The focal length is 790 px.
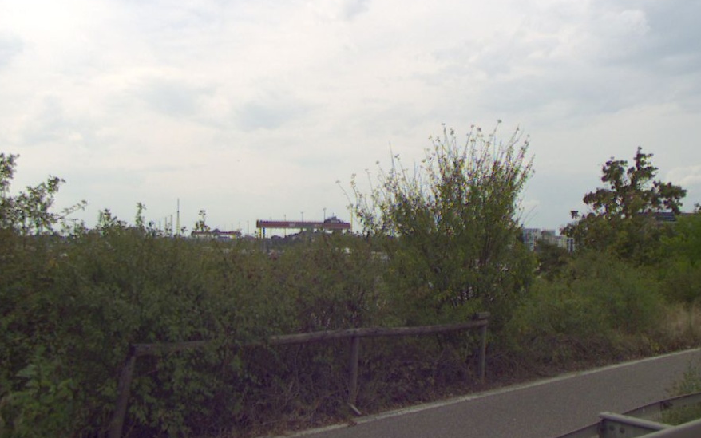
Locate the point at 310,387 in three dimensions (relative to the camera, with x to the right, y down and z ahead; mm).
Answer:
(-357, 1432, 6906)

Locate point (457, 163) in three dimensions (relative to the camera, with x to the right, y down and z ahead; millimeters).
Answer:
(1263, -629, 9580)

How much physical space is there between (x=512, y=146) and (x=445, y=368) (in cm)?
329

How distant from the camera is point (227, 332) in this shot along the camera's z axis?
5957 mm

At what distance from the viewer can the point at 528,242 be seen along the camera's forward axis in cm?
1056

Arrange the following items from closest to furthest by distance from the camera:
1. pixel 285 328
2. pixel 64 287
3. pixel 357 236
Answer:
pixel 64 287, pixel 285 328, pixel 357 236

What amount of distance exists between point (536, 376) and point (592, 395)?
3.56 feet

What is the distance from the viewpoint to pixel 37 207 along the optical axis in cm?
663

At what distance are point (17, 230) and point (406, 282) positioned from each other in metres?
4.29

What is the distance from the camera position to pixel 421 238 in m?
9.31

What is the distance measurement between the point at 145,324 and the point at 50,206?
208 cm

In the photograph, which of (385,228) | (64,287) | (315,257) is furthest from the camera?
(385,228)

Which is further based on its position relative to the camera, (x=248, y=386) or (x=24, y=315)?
(x=248, y=386)

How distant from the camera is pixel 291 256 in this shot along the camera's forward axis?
766 cm

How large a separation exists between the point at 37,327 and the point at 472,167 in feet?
20.7

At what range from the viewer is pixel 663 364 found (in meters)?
11.7

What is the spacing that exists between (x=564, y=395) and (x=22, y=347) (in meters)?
5.51

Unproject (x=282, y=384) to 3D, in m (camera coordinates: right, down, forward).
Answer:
(-0.62, 1.47, 7.17)

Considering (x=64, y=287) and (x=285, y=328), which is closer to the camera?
(x=64, y=287)

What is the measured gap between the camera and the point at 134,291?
5.55 metres

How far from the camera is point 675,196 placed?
112 feet

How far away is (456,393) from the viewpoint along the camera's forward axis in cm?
821

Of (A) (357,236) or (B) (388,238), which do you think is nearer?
(A) (357,236)
